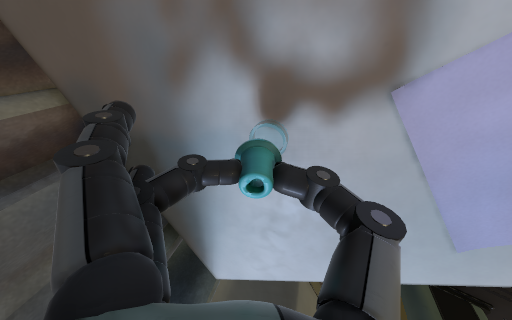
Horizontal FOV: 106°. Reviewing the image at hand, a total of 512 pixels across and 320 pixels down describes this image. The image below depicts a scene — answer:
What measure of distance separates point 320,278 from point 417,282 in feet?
0.312

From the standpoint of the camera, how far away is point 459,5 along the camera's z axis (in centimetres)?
9.5

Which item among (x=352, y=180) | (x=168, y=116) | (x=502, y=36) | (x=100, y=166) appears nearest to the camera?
(x=100, y=166)

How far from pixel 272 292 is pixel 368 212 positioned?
80.6 cm

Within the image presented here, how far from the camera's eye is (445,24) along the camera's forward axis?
10.0cm

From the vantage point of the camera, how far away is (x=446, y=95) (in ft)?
0.372

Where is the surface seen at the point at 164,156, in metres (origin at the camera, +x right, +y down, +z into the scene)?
(-0.099, -0.004, 0.210)

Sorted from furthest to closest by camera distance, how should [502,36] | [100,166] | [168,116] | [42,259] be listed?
1. [42,259]
2. [168,116]
3. [502,36]
4. [100,166]

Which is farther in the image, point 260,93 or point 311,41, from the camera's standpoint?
point 260,93

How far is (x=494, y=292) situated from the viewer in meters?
0.518

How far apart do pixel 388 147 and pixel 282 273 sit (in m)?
0.204

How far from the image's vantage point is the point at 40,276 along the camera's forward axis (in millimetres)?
212

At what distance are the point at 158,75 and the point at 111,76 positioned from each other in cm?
5.3

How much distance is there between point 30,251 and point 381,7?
0.348 m

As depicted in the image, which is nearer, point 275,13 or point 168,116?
point 275,13

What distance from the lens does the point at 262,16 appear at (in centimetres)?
12.1

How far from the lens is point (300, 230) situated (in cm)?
20.5

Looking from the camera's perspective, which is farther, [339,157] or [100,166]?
[339,157]

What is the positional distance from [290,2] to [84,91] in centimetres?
21.4

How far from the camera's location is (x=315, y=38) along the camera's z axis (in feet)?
0.389

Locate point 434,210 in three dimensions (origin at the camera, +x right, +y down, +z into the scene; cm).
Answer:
(13.8, 3.9, 15.0)

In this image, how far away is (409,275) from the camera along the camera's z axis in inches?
7.50

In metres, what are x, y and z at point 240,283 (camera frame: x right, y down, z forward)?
(-0.048, 0.384, 0.604)
